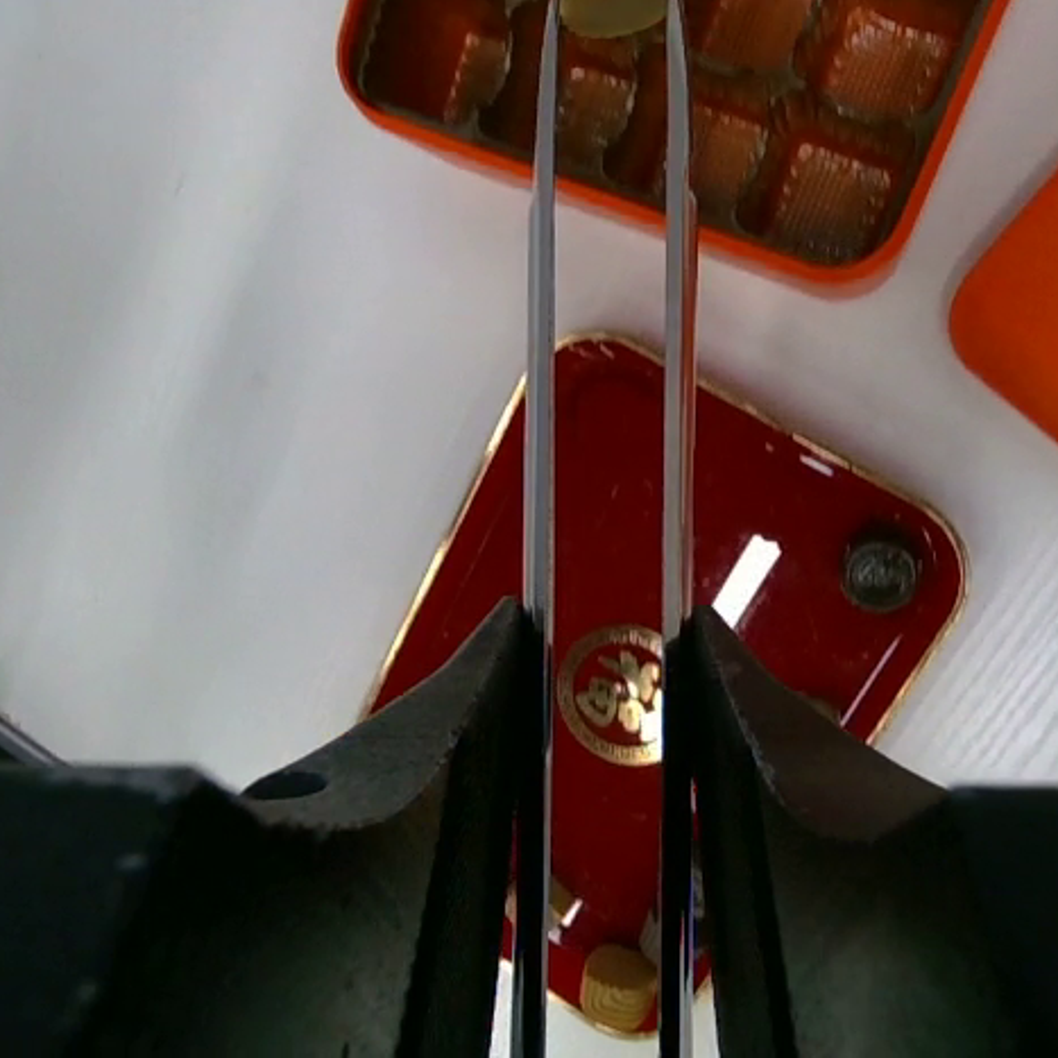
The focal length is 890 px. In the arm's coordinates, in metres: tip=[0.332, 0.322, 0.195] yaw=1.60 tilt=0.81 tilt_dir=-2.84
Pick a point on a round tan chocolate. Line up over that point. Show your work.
Round tan chocolate: at (617, 979)
Going straight down, the gripper lands at: (746, 516)
Offset right in the image ≈ -0.043 m
Offset up in the image ≈ -0.177 m
Image right, in the arm's axes = (cos(yaw), sin(yaw)) = (cos(1.60), sin(1.60)) = (-0.029, 1.000)
Image up, in the arm's axes = (-sin(yaw), cos(yaw)) = (-1.000, -0.029)
Move = offset right × image right + offset up × image up = -0.043 × (-0.029, 1.000) + (-0.177) × (-1.000, -0.029) = (0.178, -0.038) m
Target = tip + move = (0.332, 0.322) + (0.178, -0.038) = (0.510, 0.284) m
Distance to move = √(0.178² + (-0.038)²) = 0.182 m
Lined up to begin with (within 0.02 m)? 0.182 ≥ 0.02, so no
